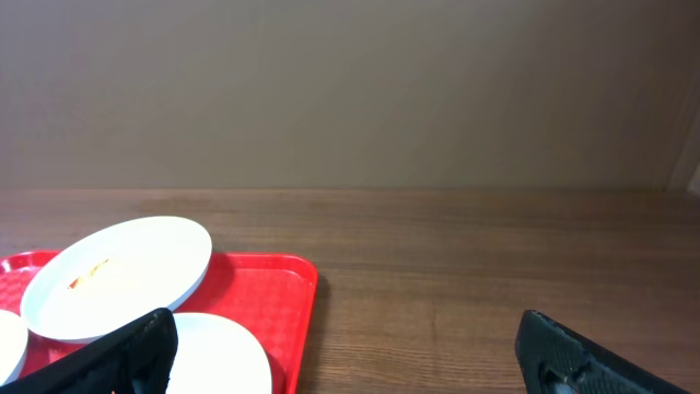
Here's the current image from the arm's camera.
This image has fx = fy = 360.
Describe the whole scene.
A red tray holding white dishes sits on the left side of a brown wooden-looking table, and the dish at the back has a small orange mark on it. The right side of the table is empty, with a plain greyish wall behind. Two black gripper fingers show at the bottom of the view.
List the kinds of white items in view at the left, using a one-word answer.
Dishes
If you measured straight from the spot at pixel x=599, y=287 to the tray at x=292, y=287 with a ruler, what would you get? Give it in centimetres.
33.5cm
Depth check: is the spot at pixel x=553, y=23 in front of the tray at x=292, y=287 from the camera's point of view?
No
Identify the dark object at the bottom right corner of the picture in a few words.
a black gripper finger
